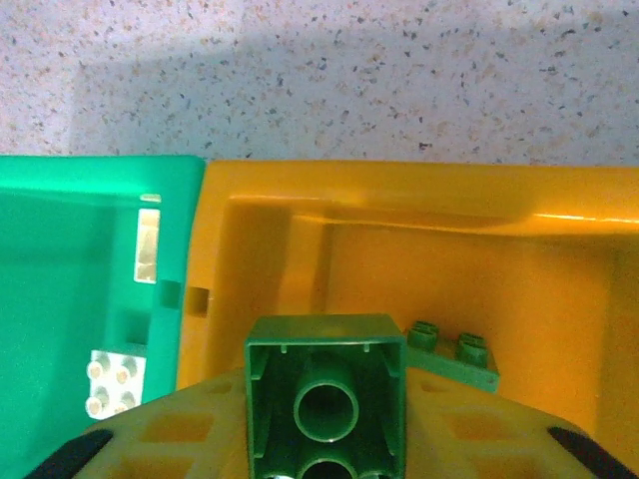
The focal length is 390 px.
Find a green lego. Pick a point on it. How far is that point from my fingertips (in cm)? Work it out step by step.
Where the fingertips would meet: pixel (326, 388), depth ≈ 9.3 cm
Green lego: pixel (326, 374), depth ≈ 7.5 cm
Forward = object depth - fingertip depth = 7.5 - 9.3 = -1.8 cm
Right of the fingertips ≈ 0.0 cm
Down from the fingertips ≈ -0.9 cm
Distance = sqrt(forward^2 + right^2 + down^2) = sqrt((-1.8)^2 + 0.0^2 + (-0.9)^2) = 2.0 cm
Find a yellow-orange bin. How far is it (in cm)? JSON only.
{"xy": [517, 256], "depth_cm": 13.5}
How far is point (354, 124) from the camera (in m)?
0.164
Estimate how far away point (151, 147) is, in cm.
20.2
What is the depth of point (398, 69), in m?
0.159
